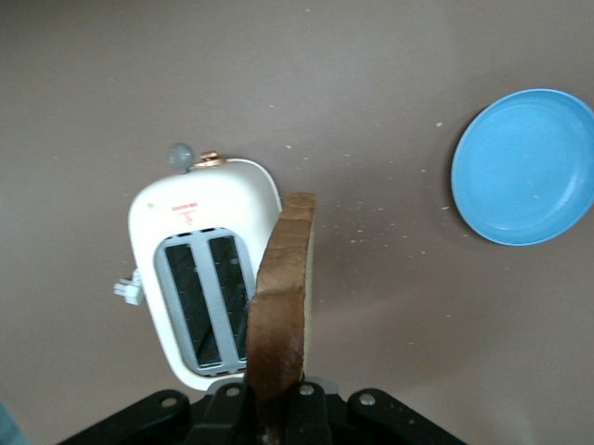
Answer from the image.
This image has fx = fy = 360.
Depth of pixel column 149, row 247 from the viewer, in millimeters? Roughly is fine.

The depth is 324 mm.

How far does the camera sit from pixel column 244, row 82, in millimeters? Roughly is fine.

That's 446 mm.

Tell me the distance between the camera and pixel column 106, row 192. Report lengths in millimeters. Roughly is fine.

474 mm.

Can you tell how much farther the camera is from pixel column 390, row 371 than from pixel column 238, row 397, in millimeters? Roughly is fine.

About 430 mm further away.

How far apart are pixel column 244, row 82 and pixel column 390, row 371 in real space, point to point, in millimeters? Roughly is fine.

Around 459 mm, point to point.

Pixel column 514, row 239 is how far from the camera, in millimeters? Roughly is fine.

Roughly 482 mm.

